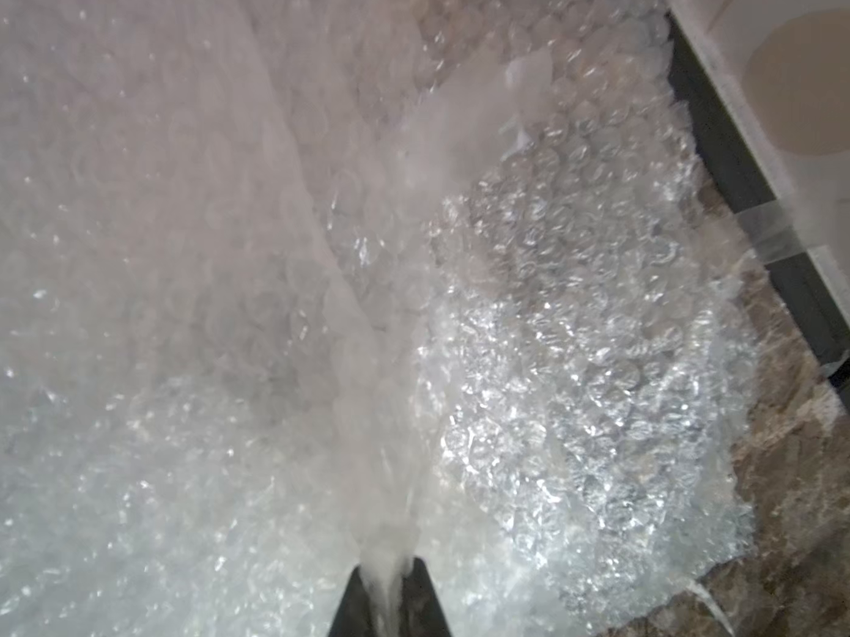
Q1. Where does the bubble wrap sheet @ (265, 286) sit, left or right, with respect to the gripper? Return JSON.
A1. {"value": "left"}

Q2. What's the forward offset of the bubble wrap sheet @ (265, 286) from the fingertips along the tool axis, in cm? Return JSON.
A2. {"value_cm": 6.0}

